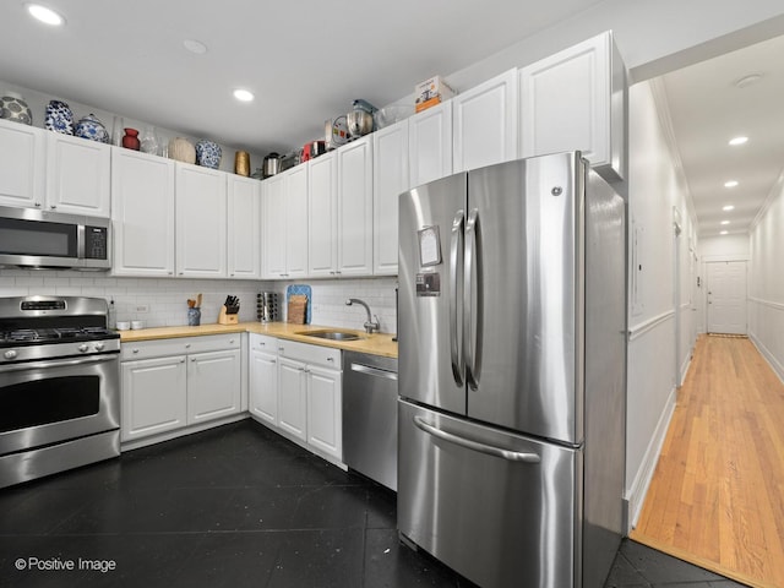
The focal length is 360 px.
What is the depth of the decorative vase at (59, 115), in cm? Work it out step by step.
Edges: (59, 100), (59, 133)
Actual span ≈ 25.1 cm
Span in the image = 133 - 100 = 33 px
Depth = focal length · actual span / span in the image = 360 · 25.1 / 33 = 273.8 cm
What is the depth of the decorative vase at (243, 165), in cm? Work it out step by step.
Edges: (242, 150), (242, 176)
Actual span ≈ 27.0 cm
Span in the image = 176 - 150 = 26 px
Depth = focal length · actual span / span in the image = 360 · 27.0 / 26 = 373.8 cm
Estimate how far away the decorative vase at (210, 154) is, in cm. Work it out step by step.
Edges: (208, 140), (208, 168)
Actual span ≈ 26.9 cm
Span in the image = 168 - 140 = 28 px
Depth = focal length · actual span / span in the image = 360 · 26.9 / 28 = 345.9 cm
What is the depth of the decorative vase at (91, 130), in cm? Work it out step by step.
Edges: (73, 134), (109, 134)
Actual span ≈ 28.2 cm
Span in the image = 109 - 73 = 36 px
Depth = focal length · actual span / span in the image = 360 · 28.2 / 36 = 282.0 cm
